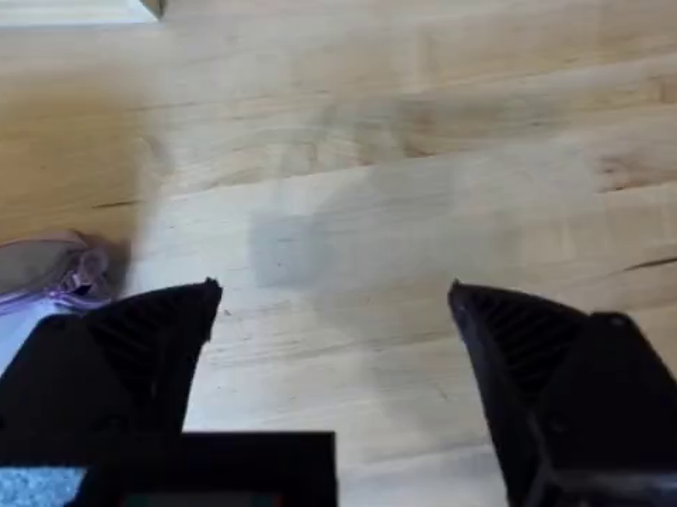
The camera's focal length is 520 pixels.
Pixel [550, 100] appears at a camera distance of 37.4 cm.
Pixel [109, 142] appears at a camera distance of 37.4 cm.
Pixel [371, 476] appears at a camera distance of 40.8 cm.
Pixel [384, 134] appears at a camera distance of 37.6 cm.
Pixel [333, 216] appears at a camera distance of 38.3 cm.
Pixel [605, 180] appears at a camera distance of 38.2 cm.
